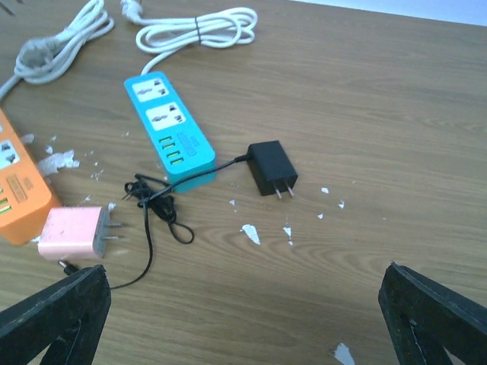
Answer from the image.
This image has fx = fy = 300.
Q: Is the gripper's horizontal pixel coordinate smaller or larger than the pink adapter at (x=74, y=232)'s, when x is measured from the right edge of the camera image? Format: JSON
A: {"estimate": "smaller"}
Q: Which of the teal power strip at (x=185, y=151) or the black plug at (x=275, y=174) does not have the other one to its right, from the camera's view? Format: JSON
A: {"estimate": "the black plug"}
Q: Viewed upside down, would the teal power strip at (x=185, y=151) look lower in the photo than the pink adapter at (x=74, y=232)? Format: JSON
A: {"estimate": "yes"}
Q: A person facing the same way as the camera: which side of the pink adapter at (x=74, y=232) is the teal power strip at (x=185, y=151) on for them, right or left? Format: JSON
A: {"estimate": "right"}
